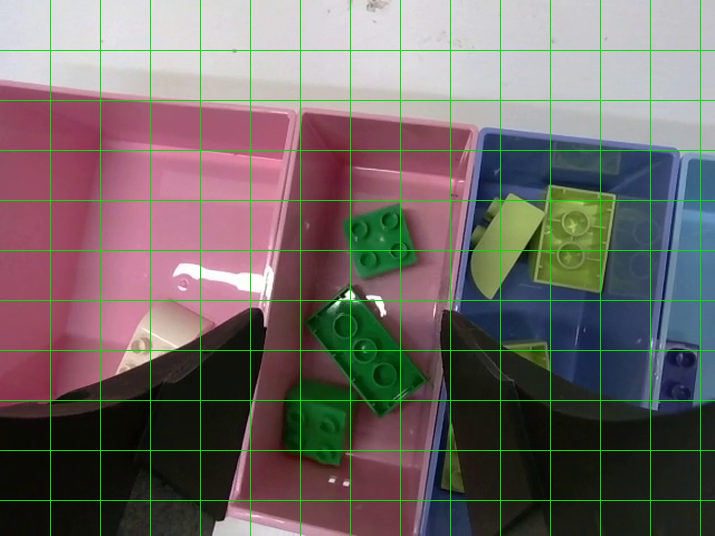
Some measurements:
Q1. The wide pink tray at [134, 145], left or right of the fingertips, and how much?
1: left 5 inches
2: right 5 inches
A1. 1

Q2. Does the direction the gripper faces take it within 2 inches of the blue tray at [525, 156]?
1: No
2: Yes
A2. 1

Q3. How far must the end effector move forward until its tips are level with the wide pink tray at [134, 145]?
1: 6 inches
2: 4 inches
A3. 1

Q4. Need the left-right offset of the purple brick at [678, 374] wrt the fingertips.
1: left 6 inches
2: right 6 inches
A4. 2

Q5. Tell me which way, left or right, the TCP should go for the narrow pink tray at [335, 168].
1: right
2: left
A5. 2

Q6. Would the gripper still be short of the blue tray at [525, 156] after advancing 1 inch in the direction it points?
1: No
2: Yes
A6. 2

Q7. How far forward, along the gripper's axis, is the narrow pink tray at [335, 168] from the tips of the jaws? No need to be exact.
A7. 4 inches

